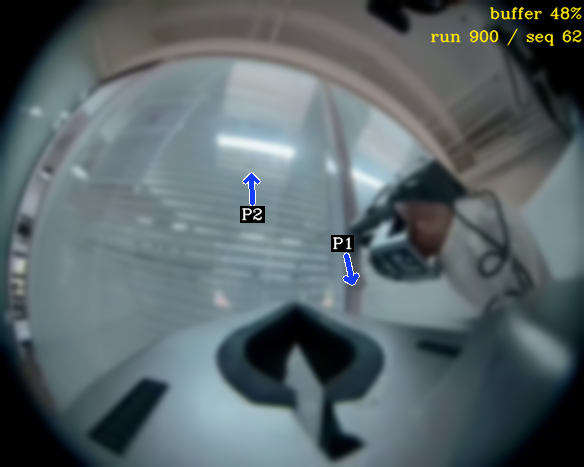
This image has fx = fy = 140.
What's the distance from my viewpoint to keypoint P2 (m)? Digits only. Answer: 0.273
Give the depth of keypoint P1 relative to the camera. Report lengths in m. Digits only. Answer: 0.252
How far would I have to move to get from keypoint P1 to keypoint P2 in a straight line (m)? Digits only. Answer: 0.303
